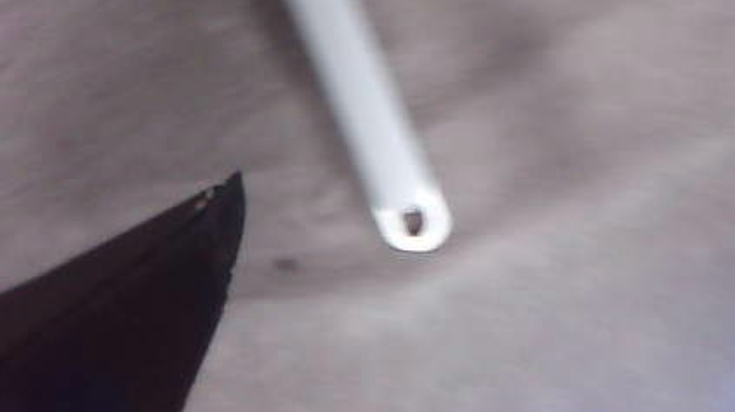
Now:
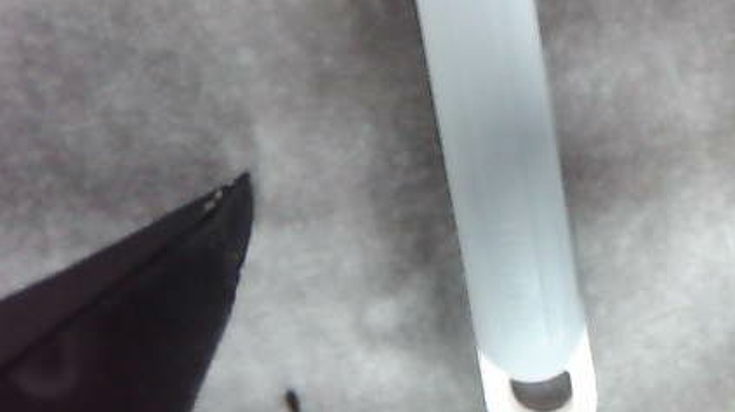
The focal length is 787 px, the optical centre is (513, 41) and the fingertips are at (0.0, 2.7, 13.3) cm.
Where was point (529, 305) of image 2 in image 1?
[394, 168]
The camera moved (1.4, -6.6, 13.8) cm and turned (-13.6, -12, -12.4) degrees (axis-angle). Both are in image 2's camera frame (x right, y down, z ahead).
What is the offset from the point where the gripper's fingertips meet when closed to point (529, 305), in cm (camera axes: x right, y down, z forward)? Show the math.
Same point in image 1: (394, 168)
Lens distortion: small
With the camera's turn undone = (394, 168) rotated by (13.6, 12, 12.4) degrees = (556, -30)
Disparity in y = -30 - 305 = -335 px
Pixels from centre = -30 - 41 = -71 px
Depth = (focal length · move down - pixels from centre · move ahead) / disparity = (787 · (-6.6) - (-71) · 13.8) / (-335) = (-5194.2 - (-979.8)) / (-335) = -4214.4 / (-335) = 12.6 cm
Right of the camera = (x - centre x) · depth / focal length = (529 - 513) · 12.6 / 787 = 0.3 cm
Down from the camera = (y - centre y) · depth / focal length = (305 - 41) · 12.6 / 787 = 4.2 cm
From the fingertips = (right, down, depth) - fingertips = (0.3, 4.2, 12.6) - (0.0, 2.7, 13.3) = (0.3, 1.5, -0.7) cm
Between the fingers? maybe
